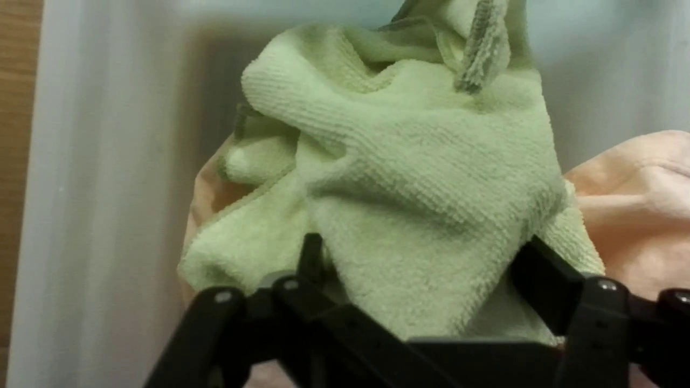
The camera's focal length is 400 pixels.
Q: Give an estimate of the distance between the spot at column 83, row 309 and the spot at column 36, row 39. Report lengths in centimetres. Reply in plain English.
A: The Euclidean distance from the spot at column 83, row 309 to the spot at column 36, row 39 measures 18.1 centimeters.
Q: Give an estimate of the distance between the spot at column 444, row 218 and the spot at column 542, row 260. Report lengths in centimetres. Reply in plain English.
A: The Euclidean distance from the spot at column 444, row 218 to the spot at column 542, row 260 measures 3.7 centimeters.
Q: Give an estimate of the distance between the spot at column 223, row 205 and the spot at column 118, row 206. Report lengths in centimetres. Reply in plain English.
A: The Euclidean distance from the spot at column 223, row 205 to the spot at column 118, row 206 measures 5.0 centimeters.
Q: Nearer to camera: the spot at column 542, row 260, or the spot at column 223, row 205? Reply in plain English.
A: In this photo, of the spot at column 542, row 260 and the spot at column 223, row 205, the one closer to the camera is the spot at column 542, row 260.
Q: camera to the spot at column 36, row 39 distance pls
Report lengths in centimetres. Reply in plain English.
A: The estimated depth of the spot at column 36, row 39 from the camera is 24.5 centimeters.
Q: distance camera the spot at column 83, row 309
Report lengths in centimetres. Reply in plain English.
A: The spot at column 83, row 309 has a depth from the camera of 17.2 centimeters.
